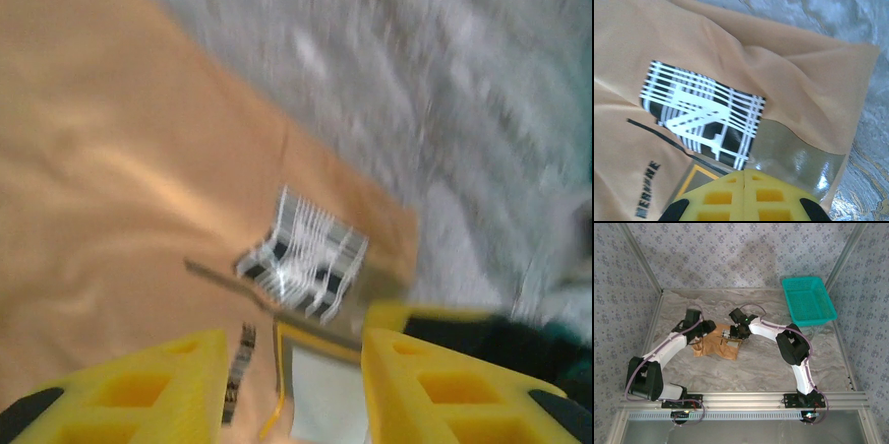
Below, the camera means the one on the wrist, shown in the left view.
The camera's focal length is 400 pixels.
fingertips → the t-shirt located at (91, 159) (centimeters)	13.0
